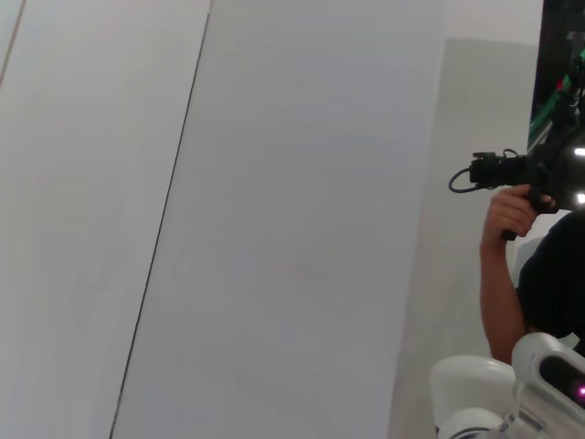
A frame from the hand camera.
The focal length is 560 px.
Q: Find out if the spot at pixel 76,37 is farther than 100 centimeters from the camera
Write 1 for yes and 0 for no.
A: 0
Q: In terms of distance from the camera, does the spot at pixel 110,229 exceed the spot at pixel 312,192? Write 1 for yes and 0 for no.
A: 0
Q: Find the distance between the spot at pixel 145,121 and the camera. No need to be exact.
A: approx. 73 centimeters
